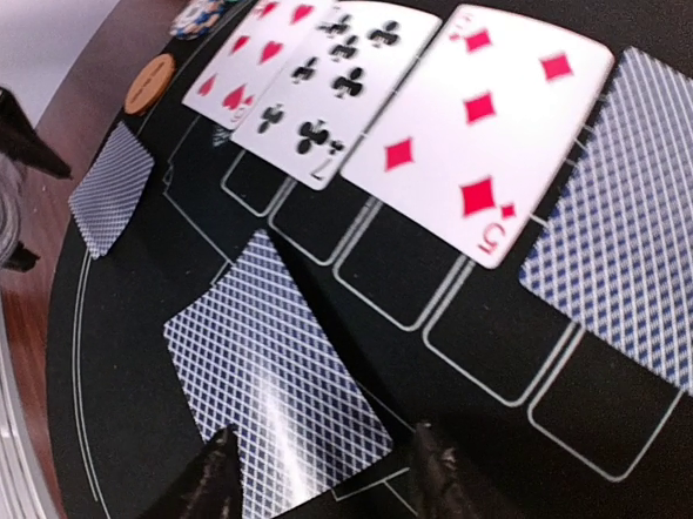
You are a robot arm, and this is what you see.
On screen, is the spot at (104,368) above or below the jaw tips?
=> above
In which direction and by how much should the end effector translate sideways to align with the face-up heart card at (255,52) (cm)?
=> left: 3.7
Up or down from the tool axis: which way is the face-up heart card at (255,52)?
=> up
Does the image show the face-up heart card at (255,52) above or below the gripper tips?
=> above
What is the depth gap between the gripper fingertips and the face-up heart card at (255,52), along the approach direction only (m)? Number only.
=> 0.148
